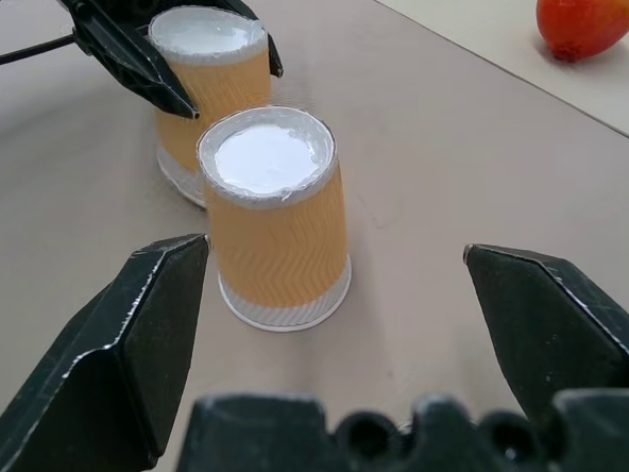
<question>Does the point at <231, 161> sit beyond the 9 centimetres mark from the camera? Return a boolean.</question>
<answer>True</answer>
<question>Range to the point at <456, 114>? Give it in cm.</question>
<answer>Roughly 32.3 centimetres.</answer>
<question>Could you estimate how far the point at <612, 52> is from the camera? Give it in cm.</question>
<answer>Roughly 36.7 centimetres.</answer>
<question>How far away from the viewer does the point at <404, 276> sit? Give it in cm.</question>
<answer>Roughly 23.7 centimetres.</answer>
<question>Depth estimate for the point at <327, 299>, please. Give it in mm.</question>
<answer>Roughly 216 millimetres.</answer>
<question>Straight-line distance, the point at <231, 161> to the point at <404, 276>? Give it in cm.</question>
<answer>Roughly 11.9 centimetres.</answer>
